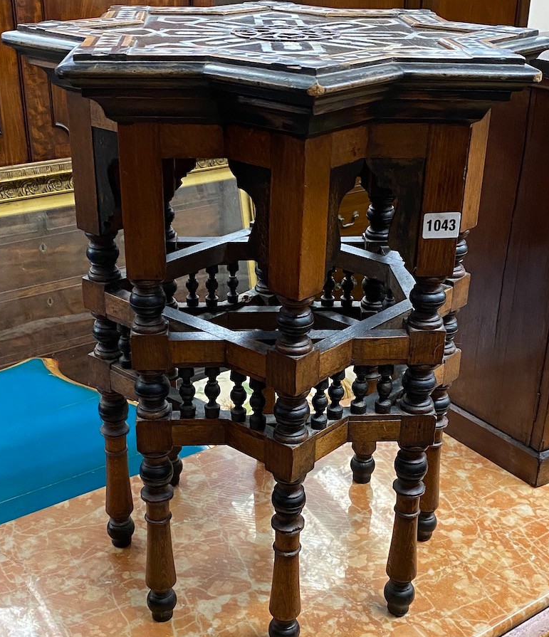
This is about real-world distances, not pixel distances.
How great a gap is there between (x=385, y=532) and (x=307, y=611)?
0.21 metres

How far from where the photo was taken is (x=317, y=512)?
50.7 inches

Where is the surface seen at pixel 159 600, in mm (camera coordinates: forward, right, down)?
(1062, -151, 369)

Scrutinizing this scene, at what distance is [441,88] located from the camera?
773 millimetres

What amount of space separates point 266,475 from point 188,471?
14 cm

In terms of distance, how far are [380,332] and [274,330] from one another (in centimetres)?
24

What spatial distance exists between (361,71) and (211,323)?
1.34ft

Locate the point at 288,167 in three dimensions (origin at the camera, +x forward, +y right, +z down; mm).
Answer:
(760, 13, -140)

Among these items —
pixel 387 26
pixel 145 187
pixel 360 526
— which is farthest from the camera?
pixel 360 526

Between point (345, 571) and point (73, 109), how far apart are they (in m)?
0.72

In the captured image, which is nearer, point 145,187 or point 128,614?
point 145,187

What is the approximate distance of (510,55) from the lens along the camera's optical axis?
2.64 ft

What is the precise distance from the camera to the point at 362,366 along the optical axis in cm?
97

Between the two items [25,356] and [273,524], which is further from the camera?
[25,356]

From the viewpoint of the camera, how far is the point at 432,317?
3.03 feet

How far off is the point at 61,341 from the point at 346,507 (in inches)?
35.1

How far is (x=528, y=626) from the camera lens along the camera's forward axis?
110cm

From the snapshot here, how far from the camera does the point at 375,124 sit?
825 millimetres

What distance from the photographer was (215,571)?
1.17 metres

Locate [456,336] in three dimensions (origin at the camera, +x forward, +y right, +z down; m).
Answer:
(1.49, 0.34, 0.03)

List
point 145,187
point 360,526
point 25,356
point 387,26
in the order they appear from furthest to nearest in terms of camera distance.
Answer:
point 25,356
point 360,526
point 387,26
point 145,187

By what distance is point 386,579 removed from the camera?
1.15 metres
